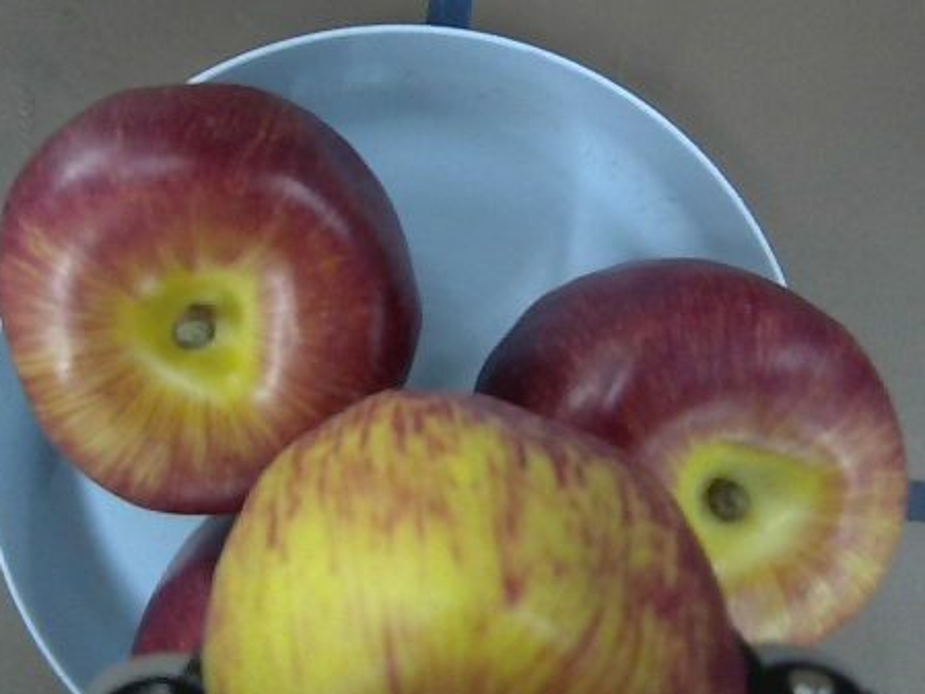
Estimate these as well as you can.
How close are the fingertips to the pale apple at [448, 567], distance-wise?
6.2 centimetres

